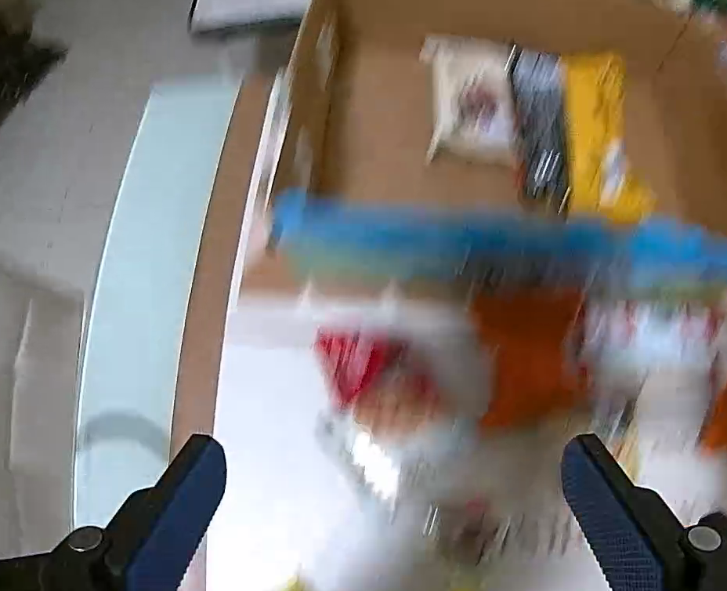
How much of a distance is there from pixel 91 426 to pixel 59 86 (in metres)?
1.629

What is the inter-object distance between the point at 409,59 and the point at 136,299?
32.3 cm

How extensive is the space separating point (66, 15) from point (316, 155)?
2046 millimetres

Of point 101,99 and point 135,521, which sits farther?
point 101,99

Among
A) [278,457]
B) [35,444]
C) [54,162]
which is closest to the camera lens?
[278,457]

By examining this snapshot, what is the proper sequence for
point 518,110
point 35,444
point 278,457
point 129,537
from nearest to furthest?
point 129,537, point 278,457, point 518,110, point 35,444

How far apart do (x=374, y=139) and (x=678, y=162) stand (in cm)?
28.3

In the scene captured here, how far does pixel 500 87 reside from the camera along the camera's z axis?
37.0 centimetres

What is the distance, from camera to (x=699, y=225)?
337 mm

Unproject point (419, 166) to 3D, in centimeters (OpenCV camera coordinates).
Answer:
(4.5, -10.5, 38.0)

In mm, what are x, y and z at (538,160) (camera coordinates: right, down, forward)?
(135, -106, 348)

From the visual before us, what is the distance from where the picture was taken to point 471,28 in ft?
1.248

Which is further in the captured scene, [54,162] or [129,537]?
[54,162]

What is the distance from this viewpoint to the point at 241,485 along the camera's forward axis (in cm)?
31.9

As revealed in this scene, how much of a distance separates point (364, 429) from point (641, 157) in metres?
0.343

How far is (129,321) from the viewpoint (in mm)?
361

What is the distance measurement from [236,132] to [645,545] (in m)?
0.420

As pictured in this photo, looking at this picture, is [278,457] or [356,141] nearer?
[278,457]

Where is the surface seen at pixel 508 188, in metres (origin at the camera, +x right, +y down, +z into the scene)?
(0.117, -0.087, 0.371)

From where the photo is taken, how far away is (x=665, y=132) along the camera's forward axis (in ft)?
1.263

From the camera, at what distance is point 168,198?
1.281ft

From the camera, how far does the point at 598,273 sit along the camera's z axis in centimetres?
28.2

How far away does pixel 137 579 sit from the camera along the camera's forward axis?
0.214ft
